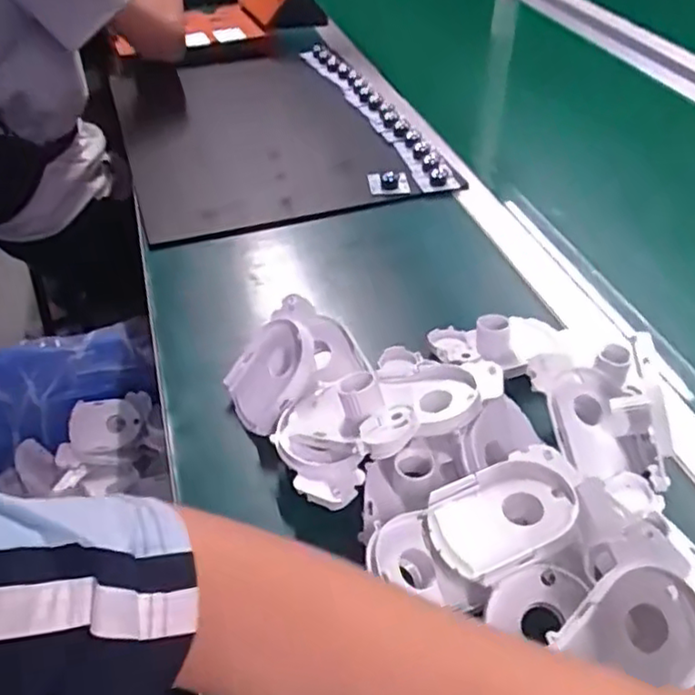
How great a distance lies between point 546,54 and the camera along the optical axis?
142.7cm

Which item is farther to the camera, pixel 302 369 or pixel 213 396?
pixel 213 396

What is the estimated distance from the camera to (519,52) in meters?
1.413

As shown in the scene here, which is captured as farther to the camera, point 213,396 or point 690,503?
point 213,396

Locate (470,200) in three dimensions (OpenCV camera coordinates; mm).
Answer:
(138, -165, 749)

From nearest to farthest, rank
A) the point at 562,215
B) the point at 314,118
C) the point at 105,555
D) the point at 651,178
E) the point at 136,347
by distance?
1. the point at 105,555
2. the point at 136,347
3. the point at 314,118
4. the point at 651,178
5. the point at 562,215

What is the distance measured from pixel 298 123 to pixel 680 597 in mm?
846

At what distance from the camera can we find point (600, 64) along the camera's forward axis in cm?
146.0

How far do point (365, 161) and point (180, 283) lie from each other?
0.268m

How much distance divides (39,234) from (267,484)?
29.09 inches

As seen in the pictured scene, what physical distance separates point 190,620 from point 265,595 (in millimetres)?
37

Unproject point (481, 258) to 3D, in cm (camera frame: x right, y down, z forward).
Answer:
(12.8, -8.5, 63.5)

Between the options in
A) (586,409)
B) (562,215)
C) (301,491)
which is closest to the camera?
(301,491)

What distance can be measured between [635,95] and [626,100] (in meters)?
0.020

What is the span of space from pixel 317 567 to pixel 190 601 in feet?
0.182

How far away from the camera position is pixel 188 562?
28.1 cm

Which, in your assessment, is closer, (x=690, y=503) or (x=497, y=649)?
(x=497, y=649)

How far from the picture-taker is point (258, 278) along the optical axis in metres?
0.649

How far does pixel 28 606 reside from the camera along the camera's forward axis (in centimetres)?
23.7

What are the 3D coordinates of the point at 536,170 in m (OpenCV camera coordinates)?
(0.469, -0.440, 1.655)

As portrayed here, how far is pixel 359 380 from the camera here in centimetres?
44.1

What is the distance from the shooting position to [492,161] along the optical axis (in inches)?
65.45

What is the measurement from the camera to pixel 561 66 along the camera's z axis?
4.809 feet
